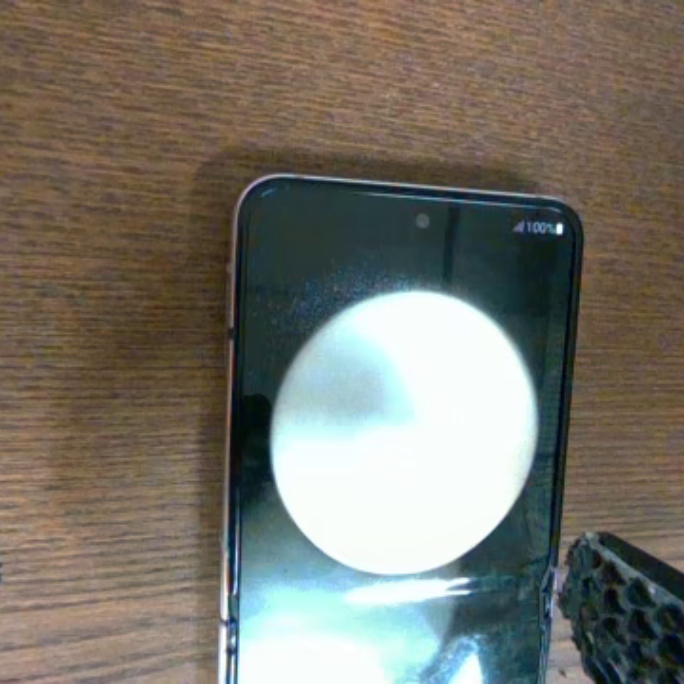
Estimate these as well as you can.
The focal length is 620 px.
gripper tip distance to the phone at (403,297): 5.4 cm
